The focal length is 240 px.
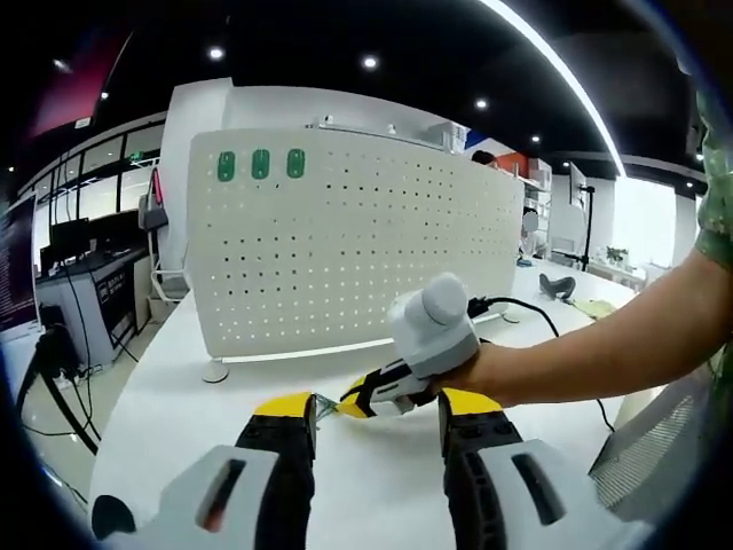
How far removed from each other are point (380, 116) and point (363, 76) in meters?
0.611

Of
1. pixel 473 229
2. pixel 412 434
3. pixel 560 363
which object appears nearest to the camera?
pixel 560 363

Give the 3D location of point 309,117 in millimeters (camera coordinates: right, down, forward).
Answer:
(-733, -1885, 2278)

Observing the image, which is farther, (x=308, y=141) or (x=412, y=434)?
(x=308, y=141)

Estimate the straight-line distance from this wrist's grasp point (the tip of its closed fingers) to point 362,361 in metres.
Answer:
0.288

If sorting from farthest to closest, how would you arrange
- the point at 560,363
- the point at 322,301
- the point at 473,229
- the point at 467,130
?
1. the point at 467,130
2. the point at 473,229
3. the point at 322,301
4. the point at 560,363

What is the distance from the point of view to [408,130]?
2.786 metres

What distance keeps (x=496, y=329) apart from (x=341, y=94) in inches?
121.13

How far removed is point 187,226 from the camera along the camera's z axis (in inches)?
10.57

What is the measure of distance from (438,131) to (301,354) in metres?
3.097

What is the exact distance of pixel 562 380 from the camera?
14.3 centimetres

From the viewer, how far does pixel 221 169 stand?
26.7 centimetres

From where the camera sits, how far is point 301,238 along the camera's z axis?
1.135ft

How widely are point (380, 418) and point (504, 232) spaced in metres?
0.491

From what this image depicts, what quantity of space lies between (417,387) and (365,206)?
0.910 ft

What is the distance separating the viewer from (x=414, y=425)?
0.863ft

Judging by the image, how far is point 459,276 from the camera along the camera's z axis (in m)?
0.493

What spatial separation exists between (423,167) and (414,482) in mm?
458

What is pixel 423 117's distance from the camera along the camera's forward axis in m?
2.811

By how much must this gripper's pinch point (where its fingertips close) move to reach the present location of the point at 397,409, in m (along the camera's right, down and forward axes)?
(0.026, 0.072, 0.081)

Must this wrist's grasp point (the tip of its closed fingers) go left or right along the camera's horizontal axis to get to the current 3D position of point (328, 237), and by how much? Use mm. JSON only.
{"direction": "left", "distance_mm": 66}

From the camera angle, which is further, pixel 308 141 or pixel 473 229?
pixel 473 229

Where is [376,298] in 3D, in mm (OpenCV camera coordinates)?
(6, 32, 425)

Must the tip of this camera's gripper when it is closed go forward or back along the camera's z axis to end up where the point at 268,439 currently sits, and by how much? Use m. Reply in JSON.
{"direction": "back", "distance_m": 0.058}

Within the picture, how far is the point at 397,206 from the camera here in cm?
39.2

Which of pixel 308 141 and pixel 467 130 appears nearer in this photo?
pixel 308 141

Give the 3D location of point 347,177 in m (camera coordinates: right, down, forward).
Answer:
(-0.039, -0.157, 0.344)
